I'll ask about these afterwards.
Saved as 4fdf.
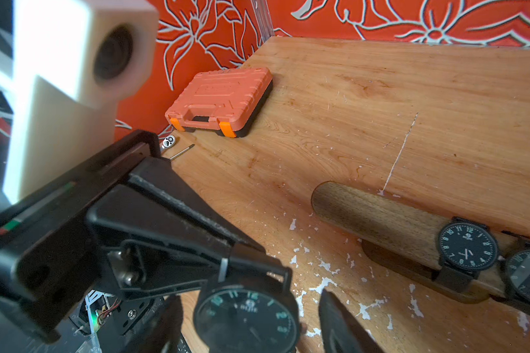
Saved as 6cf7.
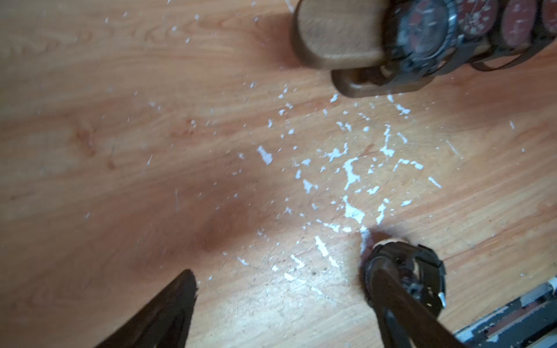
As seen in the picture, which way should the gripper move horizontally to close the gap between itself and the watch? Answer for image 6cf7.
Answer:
right
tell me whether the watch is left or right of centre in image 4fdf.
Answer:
right
